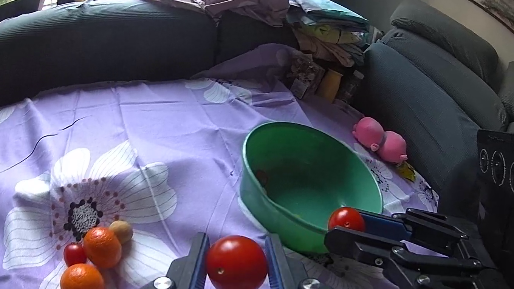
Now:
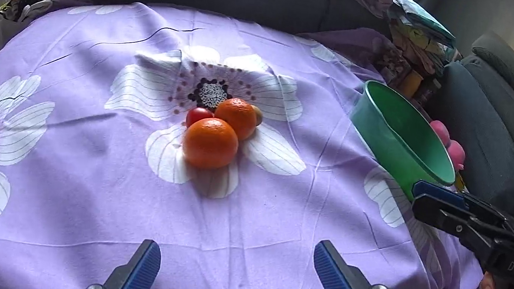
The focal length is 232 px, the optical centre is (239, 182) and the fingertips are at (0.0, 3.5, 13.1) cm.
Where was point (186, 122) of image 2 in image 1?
[65, 261]
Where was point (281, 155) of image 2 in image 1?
[157, 268]
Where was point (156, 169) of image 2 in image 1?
out of view
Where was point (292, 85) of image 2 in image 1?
[162, 173]
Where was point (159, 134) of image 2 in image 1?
[46, 282]
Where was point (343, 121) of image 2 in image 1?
[223, 197]
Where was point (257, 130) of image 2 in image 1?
[131, 243]
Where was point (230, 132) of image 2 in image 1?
[93, 274]
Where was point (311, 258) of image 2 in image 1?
out of view
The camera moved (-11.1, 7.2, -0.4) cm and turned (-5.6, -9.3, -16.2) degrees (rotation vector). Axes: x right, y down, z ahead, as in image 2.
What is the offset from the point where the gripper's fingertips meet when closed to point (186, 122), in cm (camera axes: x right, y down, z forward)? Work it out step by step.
Same point in image 1: (65, 261)
Lens distortion: too large to triangulate
Estimated depth ≈ 21.5 cm
Right of the camera ≈ -5.1 cm
Down from the camera ≈ -5.8 cm
From the fingertips = (right, down, depth) − fingertips = (-5.1, -5.8, 21.5) − (0.0, 3.5, 13.1) = (-5.1, -9.3, 8.4) cm
Would the fingertips close on that exact spot? no
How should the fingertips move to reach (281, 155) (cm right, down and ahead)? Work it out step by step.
Same point in image 1: (157, 268)
Lens distortion: too large to triangulate
Estimated depth ≈ 24.0 cm
Right of the camera = (x − centre x) × depth / focal length = (281 − 239) × 24.0 / 232 = 4.3 cm
Down from the camera = (y − centre y) × depth / focal length = (155 − 182) × 24.0 / 232 = -2.8 cm
From the fingertips = (right, down, depth) − fingertips = (4.3, -2.8, 24.0) − (0.0, 3.5, 13.1) = (4.3, -6.3, 10.9) cm
Would the fingertips close on that exact spot? no
